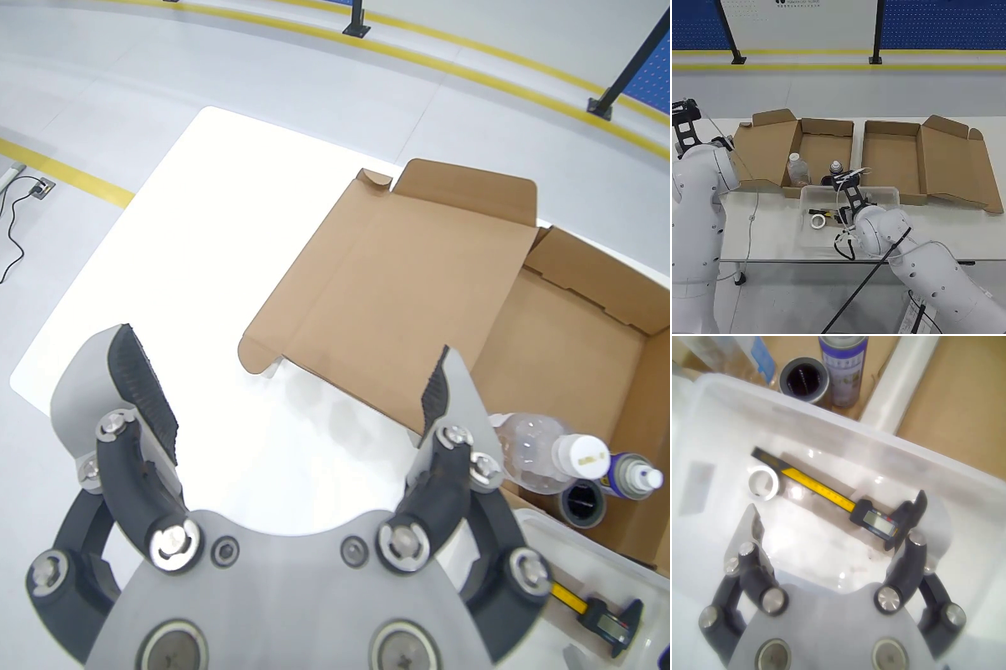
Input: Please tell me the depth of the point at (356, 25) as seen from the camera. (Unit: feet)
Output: 6.0
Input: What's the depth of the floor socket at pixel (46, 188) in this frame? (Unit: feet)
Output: 4.5
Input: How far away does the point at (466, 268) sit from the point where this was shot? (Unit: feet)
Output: 1.3
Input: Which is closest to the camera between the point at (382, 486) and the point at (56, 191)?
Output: point at (382, 486)
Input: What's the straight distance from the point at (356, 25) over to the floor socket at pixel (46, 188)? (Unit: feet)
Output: 6.8
